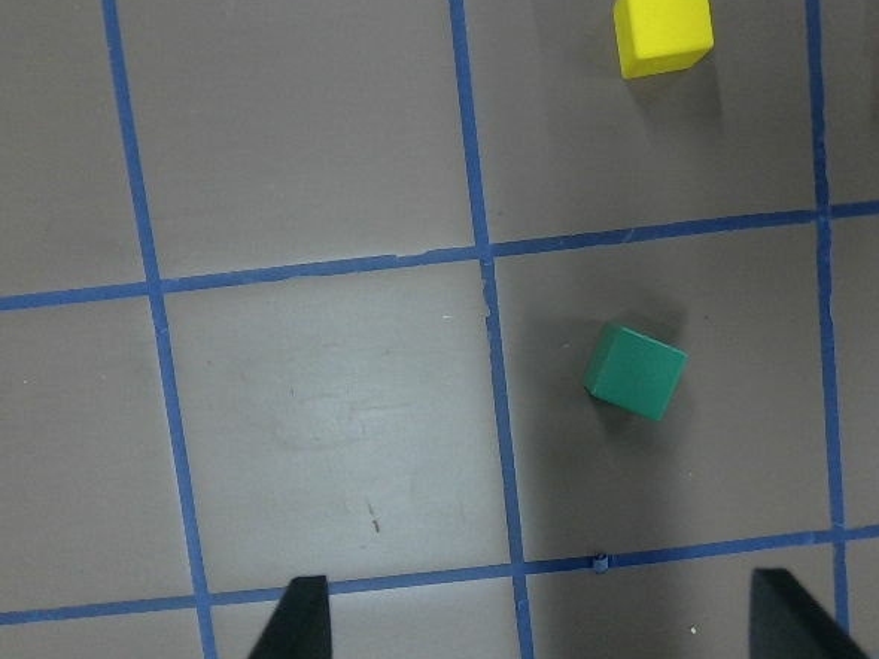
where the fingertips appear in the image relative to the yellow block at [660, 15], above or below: below
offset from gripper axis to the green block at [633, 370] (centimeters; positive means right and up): 8, 0
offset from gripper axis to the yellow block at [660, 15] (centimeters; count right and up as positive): 10, 23
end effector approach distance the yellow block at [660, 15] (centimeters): 30
